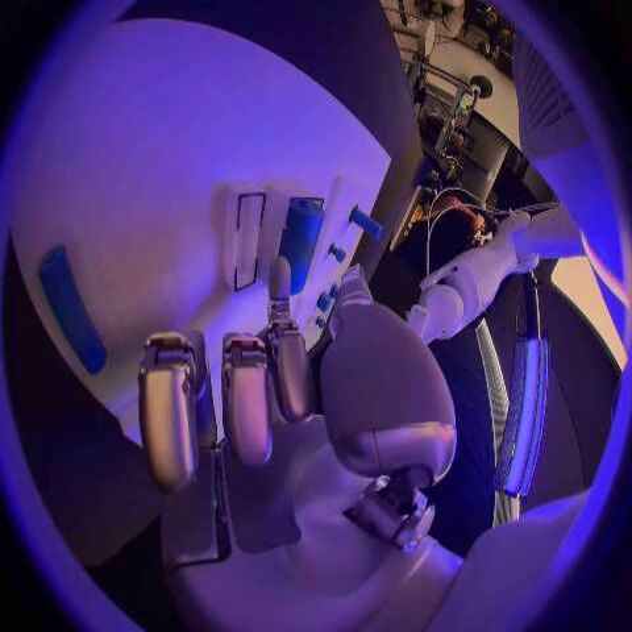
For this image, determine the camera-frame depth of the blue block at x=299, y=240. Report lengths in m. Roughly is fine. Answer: 0.12 metres
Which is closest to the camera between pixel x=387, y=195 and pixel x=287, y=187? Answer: Pixel x=287, y=187
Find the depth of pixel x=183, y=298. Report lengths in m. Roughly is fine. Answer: 0.09 metres
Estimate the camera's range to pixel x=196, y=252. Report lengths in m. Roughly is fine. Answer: 0.09 metres
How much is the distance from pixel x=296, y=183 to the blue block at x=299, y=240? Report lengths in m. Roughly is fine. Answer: 0.04 metres
